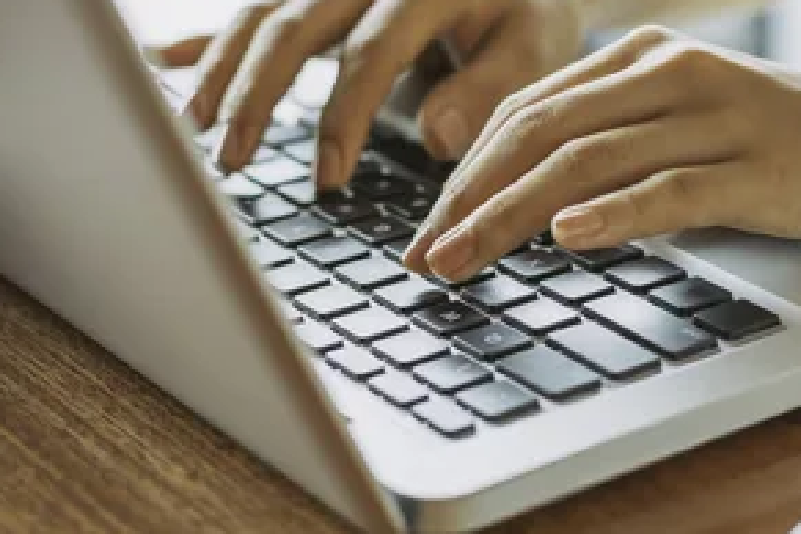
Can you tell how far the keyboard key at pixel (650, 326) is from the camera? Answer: 865 millimeters
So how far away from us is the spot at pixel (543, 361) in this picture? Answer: 836 millimeters
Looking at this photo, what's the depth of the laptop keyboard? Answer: 870 millimeters
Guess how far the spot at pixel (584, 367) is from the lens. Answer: 835 millimeters
